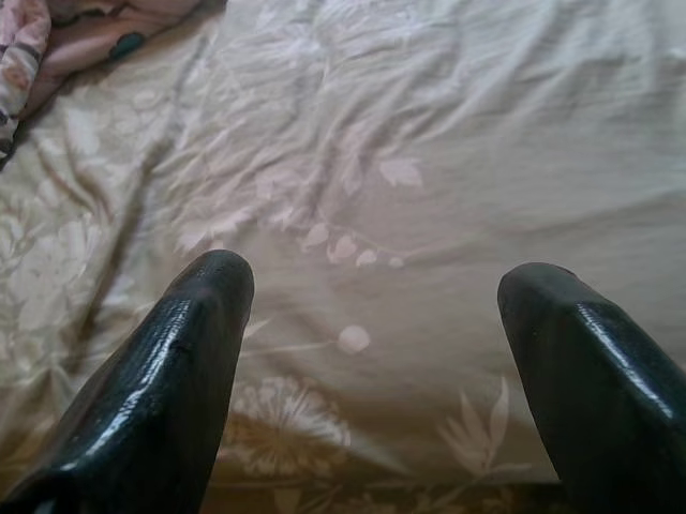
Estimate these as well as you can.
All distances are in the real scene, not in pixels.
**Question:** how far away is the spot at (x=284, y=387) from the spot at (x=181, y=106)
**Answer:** around 36 cm

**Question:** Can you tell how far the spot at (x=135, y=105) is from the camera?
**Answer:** around 51 cm

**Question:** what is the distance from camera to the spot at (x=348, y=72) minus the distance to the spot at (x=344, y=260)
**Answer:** around 12 cm

